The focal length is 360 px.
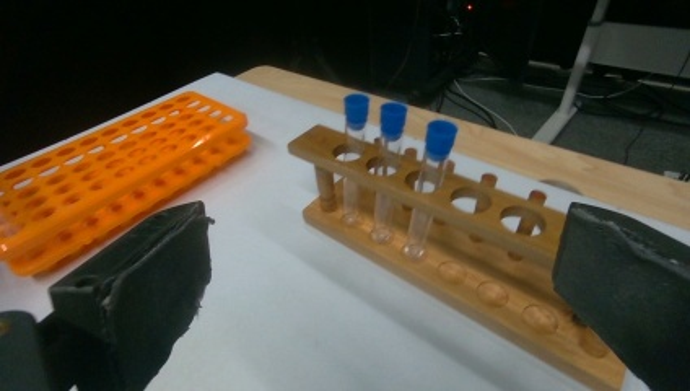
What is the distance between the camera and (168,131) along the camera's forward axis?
37.3cm

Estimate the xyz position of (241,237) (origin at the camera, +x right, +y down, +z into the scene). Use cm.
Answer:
(-9.1, 3.7, 31.5)

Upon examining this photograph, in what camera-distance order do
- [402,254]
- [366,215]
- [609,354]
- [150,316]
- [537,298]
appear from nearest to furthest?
[150,316] < [609,354] < [537,298] < [402,254] < [366,215]

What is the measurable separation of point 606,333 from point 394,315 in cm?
18.3

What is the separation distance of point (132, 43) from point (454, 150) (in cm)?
104.1

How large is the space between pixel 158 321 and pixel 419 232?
20.1 centimetres

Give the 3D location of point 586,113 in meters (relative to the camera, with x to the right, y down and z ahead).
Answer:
(1.062, -0.358, 1.540)

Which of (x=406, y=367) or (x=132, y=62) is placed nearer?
(x=406, y=367)

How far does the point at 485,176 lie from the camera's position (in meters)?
0.23

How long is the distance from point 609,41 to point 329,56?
1.10 m

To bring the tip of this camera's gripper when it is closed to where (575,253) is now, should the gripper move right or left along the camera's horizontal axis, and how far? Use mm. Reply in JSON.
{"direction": "right", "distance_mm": 43}

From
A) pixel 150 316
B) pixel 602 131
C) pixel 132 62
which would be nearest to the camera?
pixel 150 316

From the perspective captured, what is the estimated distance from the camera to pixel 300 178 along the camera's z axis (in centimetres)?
37.1

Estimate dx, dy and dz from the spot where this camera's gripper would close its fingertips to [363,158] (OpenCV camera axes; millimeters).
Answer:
(4, -31, 129)

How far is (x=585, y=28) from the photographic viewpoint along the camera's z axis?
1.71 meters

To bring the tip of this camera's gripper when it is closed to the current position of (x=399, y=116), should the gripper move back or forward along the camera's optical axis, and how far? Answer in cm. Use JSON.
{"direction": "forward", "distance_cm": 9.4}

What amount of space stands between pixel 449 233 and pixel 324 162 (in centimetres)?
11.4

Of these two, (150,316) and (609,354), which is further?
(609,354)

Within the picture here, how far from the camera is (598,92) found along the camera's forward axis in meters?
1.63

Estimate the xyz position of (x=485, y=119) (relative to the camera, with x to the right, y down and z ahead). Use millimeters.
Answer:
(638, -339, 1593)

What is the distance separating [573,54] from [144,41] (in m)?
1.94

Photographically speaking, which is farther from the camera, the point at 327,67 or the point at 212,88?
the point at 327,67

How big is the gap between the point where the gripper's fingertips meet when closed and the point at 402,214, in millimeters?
190

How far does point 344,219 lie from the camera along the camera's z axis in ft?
0.97

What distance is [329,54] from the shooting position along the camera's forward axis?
1.61 meters

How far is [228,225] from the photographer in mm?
328

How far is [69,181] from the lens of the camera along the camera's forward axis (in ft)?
1.04
